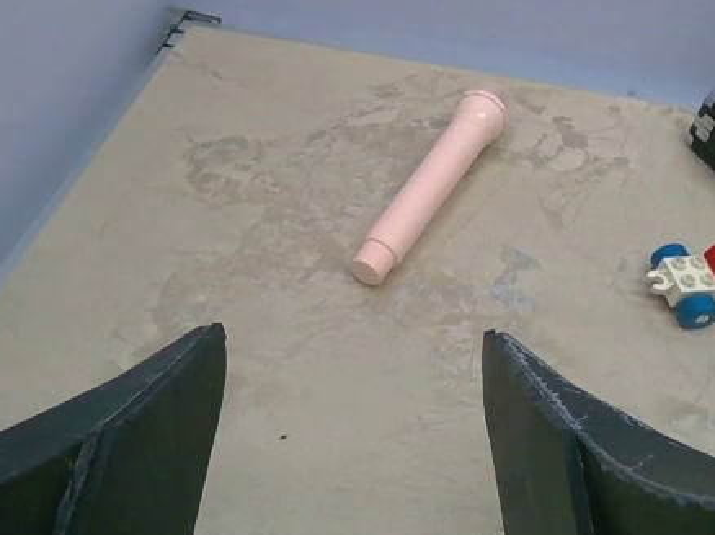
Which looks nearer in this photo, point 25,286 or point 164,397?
point 164,397

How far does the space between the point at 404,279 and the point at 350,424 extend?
119 millimetres

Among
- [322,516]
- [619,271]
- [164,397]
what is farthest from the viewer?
[619,271]

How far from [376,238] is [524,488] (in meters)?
0.35

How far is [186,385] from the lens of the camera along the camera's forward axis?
11.9 centimetres

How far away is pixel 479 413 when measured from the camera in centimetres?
39.7

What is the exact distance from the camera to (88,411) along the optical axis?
0.10 m

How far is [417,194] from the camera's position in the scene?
476mm

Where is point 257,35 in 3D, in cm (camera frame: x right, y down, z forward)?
(-10.9, -25.3, 68.6)

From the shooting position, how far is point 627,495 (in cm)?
6.4

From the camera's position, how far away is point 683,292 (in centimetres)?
43.3

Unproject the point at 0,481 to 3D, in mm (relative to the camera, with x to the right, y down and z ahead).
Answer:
(-35, 21, 64)

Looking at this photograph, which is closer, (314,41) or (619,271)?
(619,271)

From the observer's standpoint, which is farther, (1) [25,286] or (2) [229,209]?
(2) [229,209]

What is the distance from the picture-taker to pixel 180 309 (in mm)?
437

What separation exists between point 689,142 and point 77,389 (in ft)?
1.80

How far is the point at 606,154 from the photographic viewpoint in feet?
1.85

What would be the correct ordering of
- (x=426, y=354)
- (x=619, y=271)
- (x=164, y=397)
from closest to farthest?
(x=164, y=397) < (x=426, y=354) < (x=619, y=271)

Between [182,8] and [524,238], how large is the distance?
46.4 centimetres

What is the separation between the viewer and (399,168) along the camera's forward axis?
21.18 inches

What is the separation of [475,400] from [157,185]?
297 mm

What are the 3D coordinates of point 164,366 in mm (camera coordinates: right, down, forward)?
(-34, 17, 115)

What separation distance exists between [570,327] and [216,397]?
352 mm
